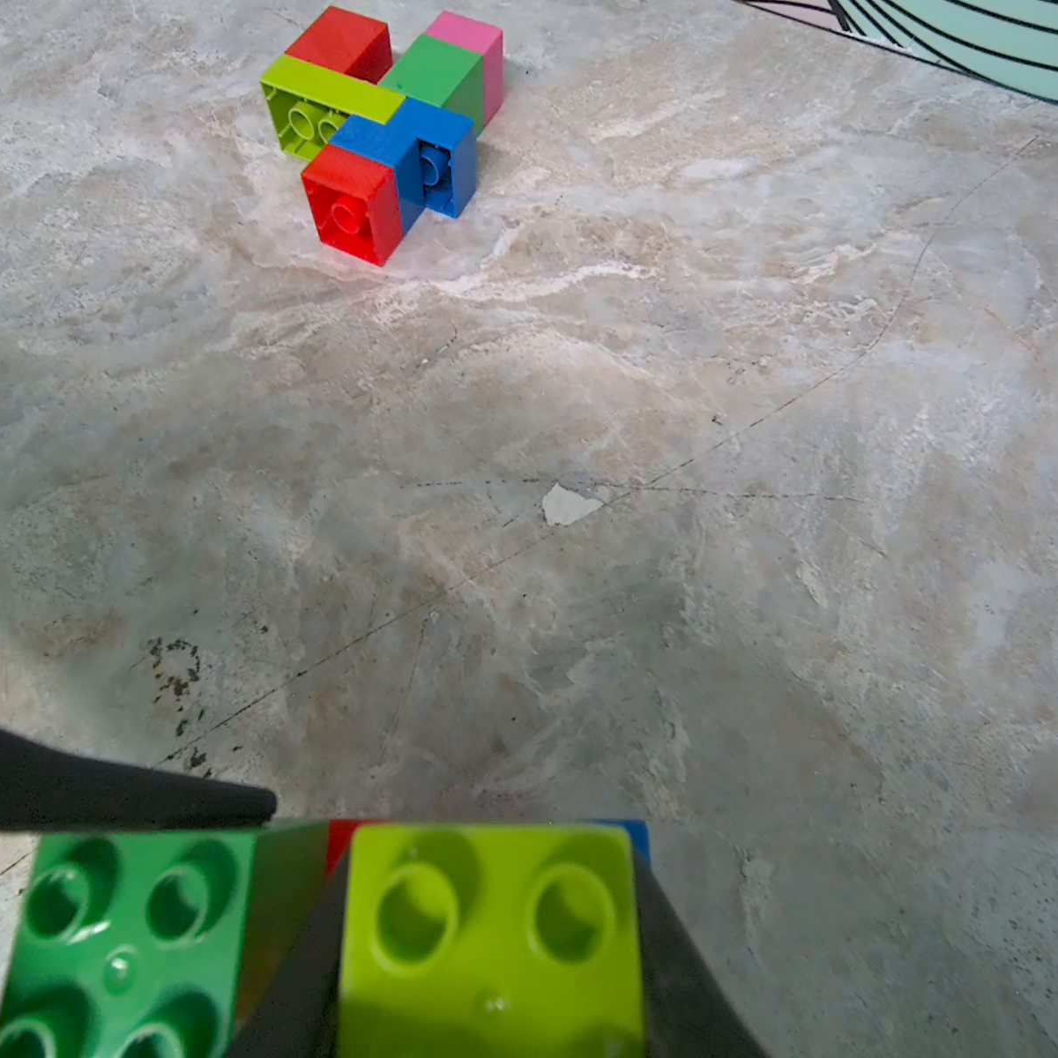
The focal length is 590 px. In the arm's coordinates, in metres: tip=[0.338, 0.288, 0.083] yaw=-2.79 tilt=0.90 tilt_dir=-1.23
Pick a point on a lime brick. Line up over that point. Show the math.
Lime brick: at (490, 925)
Going straight down, the gripper lands at: (481, 862)
Offset right in the image ≈ 0.001 m
Offset up in the image ≈ -0.004 m
Image right, in the arm's axes = (cos(yaw), sin(yaw)) = (cos(-2.79), sin(-2.79)) = (-0.939, -0.344)
Image up, in the arm's axes = (-sin(yaw), cos(yaw)) = (0.344, -0.939)
Move = offset right × image right + offset up × image up = 0.001 × (-0.939, -0.344) + (-0.004) × (0.344, -0.939) = (-0.002, 0.003) m
Target = tip + move = (0.338, 0.288) + (-0.002, 0.003) = (0.336, 0.291) m
Length of the move = √((-0.002)² + 0.003²) = 0.004 m
Lined up before moving (within 0.02 m)? 0.004 < 0.02, so yes
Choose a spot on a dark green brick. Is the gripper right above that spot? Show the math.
Dark green brick: at (128, 925)
Going straight down, the gripper lands at: (481, 862)
Offset right in the image ≈ -0.046 m
Offset up in the image ≈ -0.006 m
Image right, in the arm's axes = (cos(yaw), sin(yaw)) = (cos(-2.79), sin(-2.79)) = (-0.939, -0.344)
Image up, in the arm's axes = (-sin(yaw), cos(yaw)) = (0.344, -0.939)
Move = offset right × image right + offset up × image up = -0.046 × (-0.939, -0.344) + (-0.006) × (0.344, -0.939) = (0.041, 0.021) m
Target = tip + move = (0.338, 0.288) + (0.041, 0.021) = (0.379, 0.309) m
Length of the move = √(0.041² + 0.021²) = 0.046 m
Lined up (within 0.02 m)? 0.046 ≥ 0.02, so no
